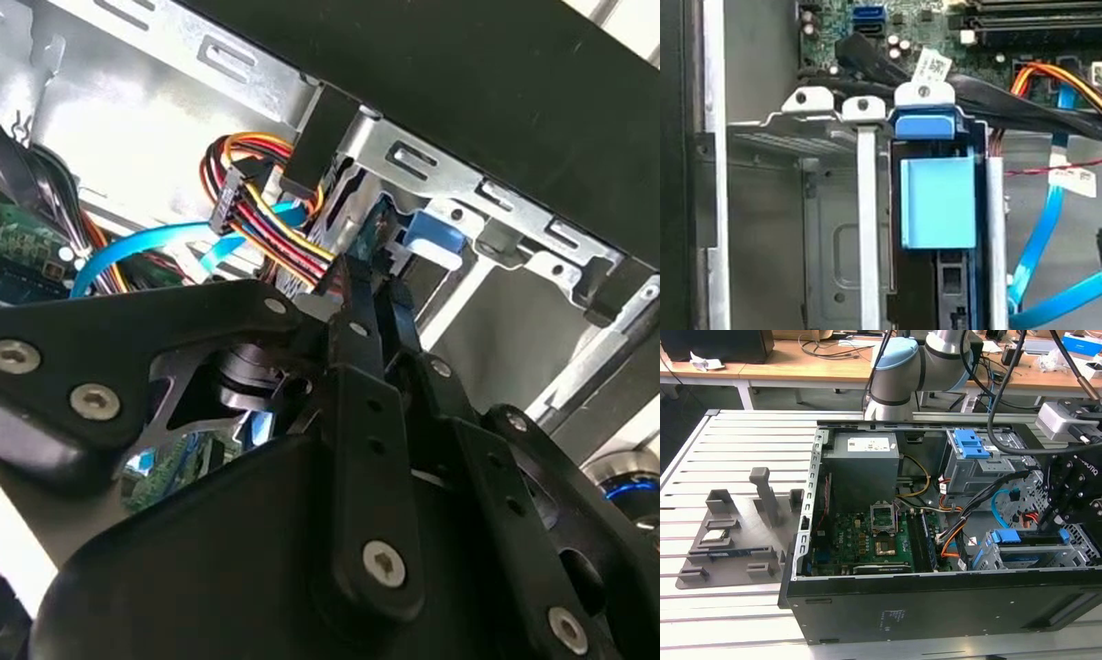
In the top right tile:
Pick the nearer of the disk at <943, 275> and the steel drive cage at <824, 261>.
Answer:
the disk
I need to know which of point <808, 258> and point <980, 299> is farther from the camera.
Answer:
point <808, 258>
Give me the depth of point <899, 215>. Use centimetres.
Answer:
16.7 centimetres
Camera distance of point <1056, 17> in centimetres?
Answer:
28.8 centimetres
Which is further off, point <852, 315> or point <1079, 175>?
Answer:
point <852, 315>
